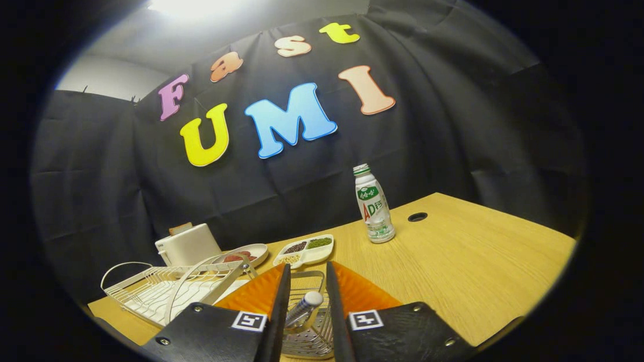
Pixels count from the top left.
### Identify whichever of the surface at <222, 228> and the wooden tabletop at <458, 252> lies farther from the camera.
That's the surface at <222, 228>.

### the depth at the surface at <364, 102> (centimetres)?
I'd estimate 70.5 cm.

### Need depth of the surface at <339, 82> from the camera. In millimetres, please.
About 716 mm from the camera.

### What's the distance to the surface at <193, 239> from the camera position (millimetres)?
About 486 mm.

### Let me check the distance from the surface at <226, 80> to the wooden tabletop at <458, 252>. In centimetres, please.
Estimated: 113.7 cm.

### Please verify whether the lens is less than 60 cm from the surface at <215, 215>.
nope

